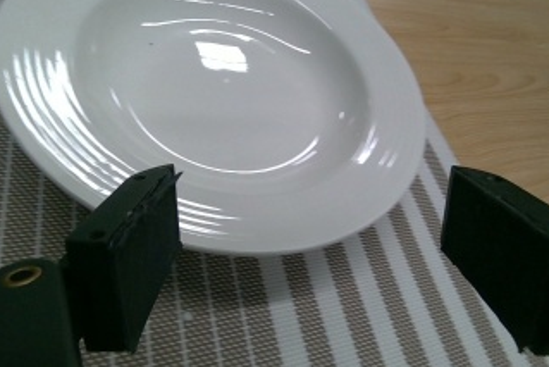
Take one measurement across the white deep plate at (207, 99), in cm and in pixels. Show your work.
True span ≈ 19.6 cm
Opposite edges: (0, 107), (422, 107)
Span in the image = 422 - 0 = 422 px
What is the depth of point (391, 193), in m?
0.168
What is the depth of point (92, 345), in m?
0.067
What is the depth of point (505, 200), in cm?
7.8
